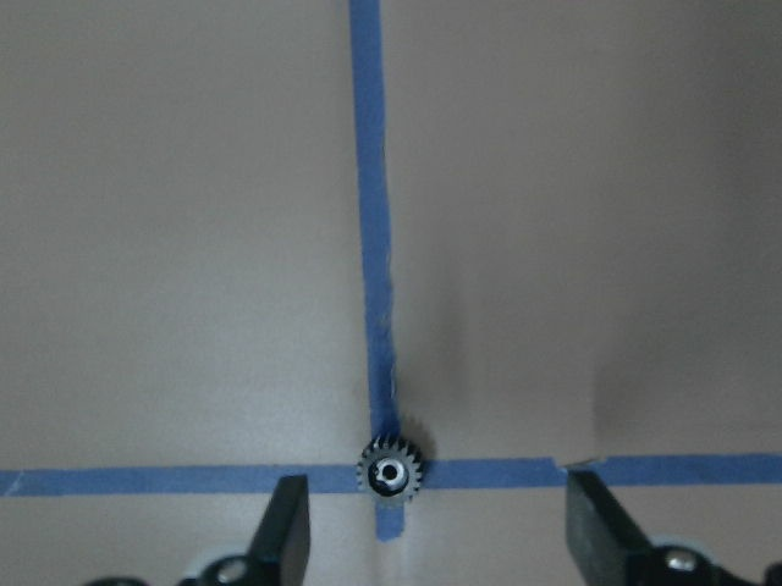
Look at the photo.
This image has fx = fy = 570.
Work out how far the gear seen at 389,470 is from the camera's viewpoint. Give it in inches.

7 inches

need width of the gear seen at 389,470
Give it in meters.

0.02 meters

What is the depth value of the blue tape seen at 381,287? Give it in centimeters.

19 centimeters

